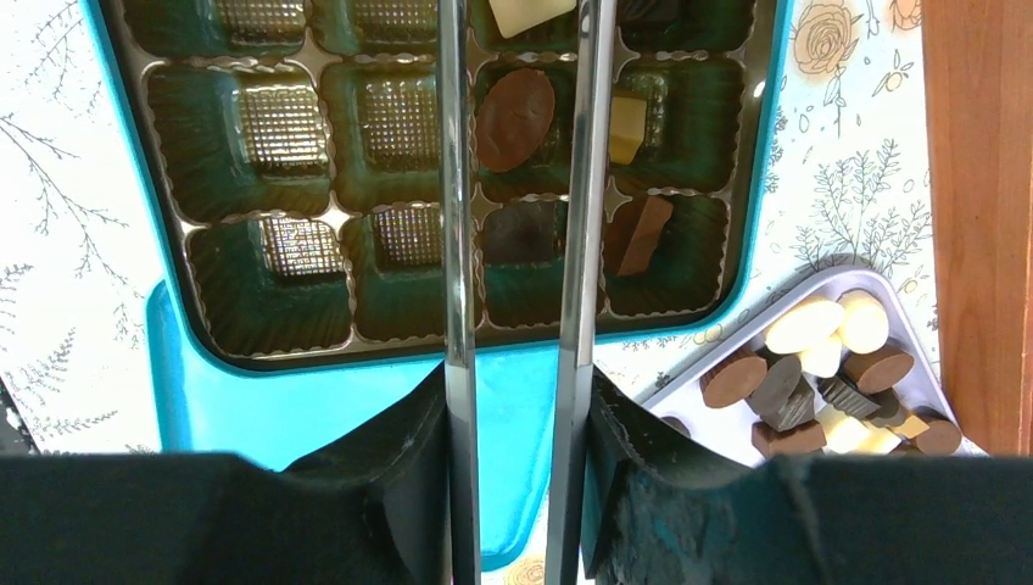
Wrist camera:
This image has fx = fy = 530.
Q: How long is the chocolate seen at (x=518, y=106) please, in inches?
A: About 1.4 inches
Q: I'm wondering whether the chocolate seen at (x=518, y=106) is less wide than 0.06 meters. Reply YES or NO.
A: YES
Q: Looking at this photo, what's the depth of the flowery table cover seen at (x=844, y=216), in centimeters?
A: About 25.9 centimeters
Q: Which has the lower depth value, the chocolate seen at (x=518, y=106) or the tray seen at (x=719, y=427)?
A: The chocolate
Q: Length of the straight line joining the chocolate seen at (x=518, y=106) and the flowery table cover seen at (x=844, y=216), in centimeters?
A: About 18.2 centimeters
